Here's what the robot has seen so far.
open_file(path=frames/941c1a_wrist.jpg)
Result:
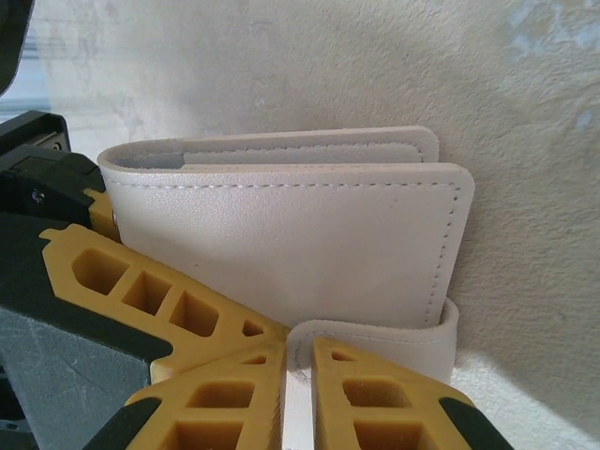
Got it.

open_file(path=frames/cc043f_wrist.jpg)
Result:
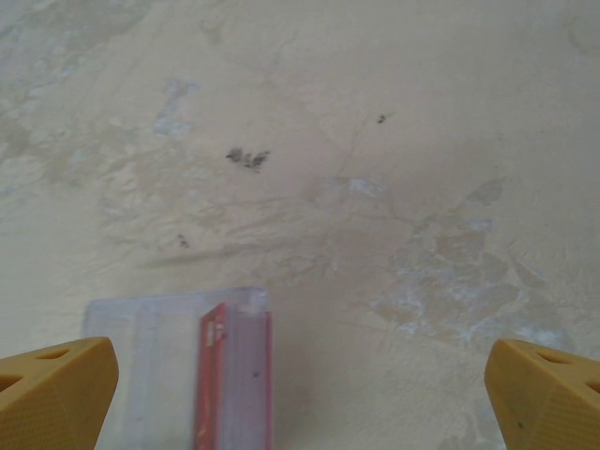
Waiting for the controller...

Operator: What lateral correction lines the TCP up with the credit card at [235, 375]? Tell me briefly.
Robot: Close to 2.5 centimeters left.
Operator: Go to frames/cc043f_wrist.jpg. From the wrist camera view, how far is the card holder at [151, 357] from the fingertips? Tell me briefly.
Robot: Looks like 16.5 centimeters.
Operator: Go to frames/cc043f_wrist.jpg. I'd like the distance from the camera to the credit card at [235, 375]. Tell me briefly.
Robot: Depth: 13.9 centimeters.
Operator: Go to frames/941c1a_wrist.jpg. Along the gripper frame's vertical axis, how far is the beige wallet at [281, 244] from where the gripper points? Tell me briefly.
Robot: Should be 3.2 centimeters up.
